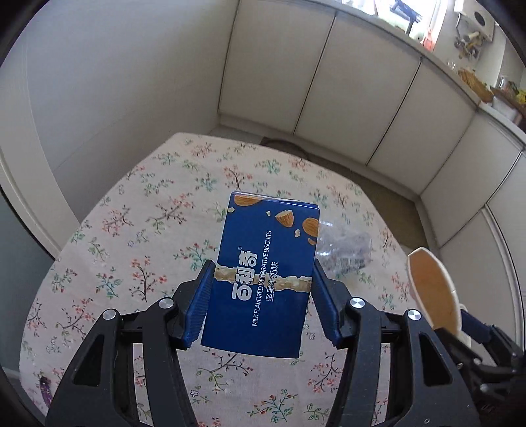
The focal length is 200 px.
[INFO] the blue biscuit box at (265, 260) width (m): 0.052
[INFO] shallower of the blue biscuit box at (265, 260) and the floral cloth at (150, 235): blue biscuit box
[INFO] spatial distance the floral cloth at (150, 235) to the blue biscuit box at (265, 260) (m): 0.209
